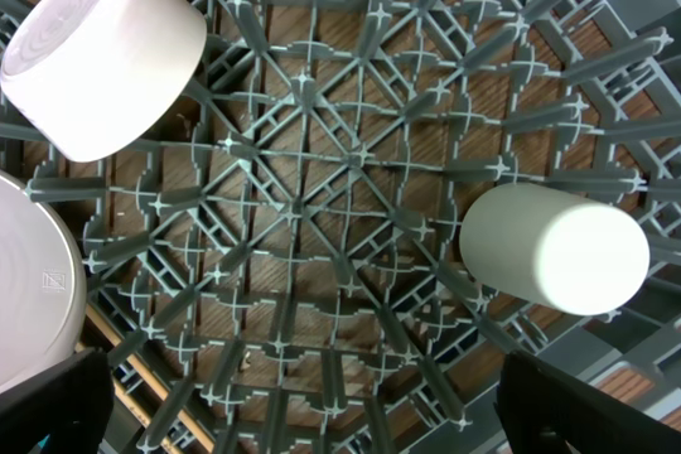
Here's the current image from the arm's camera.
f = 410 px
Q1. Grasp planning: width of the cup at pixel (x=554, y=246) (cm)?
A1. Approx. 6.2 centimetres.

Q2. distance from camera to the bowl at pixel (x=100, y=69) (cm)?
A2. Approx. 19.5 centimetres.

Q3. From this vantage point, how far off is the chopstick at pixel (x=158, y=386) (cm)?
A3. Approx. 30.8 centimetres.

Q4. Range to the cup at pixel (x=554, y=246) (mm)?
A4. Approx. 206 millimetres.

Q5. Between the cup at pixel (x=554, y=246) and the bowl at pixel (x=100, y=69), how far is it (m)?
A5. Approx. 0.241 metres.

